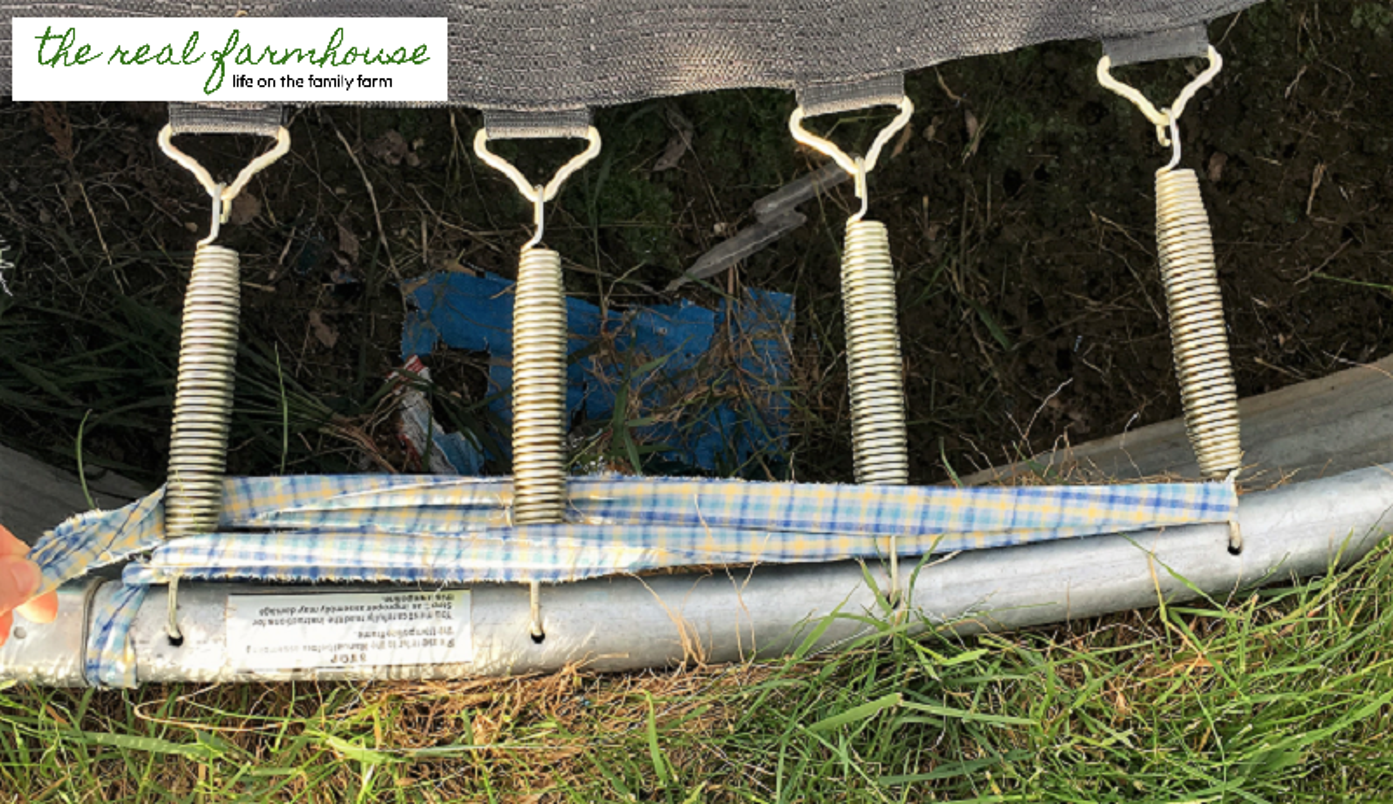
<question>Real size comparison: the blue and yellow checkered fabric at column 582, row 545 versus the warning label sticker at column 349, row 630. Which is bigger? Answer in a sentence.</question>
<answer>Of the two objects, the blue and yellow checkered fabric at column 582, row 545 and the warning label sticker at column 349, row 630, the larger is the blue and yellow checkered fabric.</answer>
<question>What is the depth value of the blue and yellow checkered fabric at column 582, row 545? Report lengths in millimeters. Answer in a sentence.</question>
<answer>The image puts the blue and yellow checkered fabric at column 582, row 545 at a depth of 672 millimeters.</answer>
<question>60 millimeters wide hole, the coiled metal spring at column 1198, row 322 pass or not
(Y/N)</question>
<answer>Y</answer>
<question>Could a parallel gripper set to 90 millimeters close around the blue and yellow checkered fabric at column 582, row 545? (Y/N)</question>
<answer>Y</answer>
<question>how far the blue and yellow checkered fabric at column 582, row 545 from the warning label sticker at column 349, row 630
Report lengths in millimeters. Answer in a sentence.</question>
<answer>In the real scene, the blue and yellow checkered fabric at column 582, row 545 and the warning label sticker at column 349, row 630 are separated by 104 millimeters, point to point.</answer>
